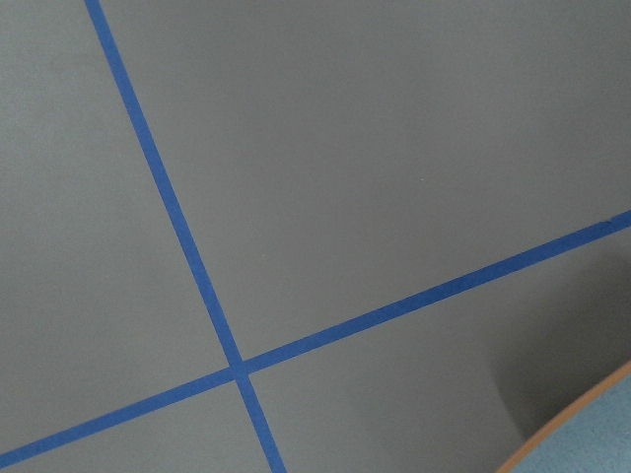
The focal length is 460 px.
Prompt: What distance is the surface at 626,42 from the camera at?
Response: 29.6 centimeters

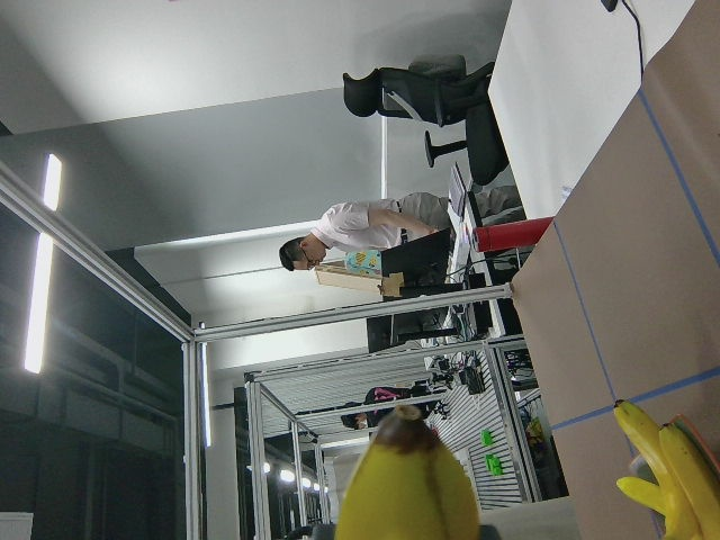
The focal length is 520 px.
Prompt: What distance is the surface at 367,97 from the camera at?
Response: 301.5 centimeters

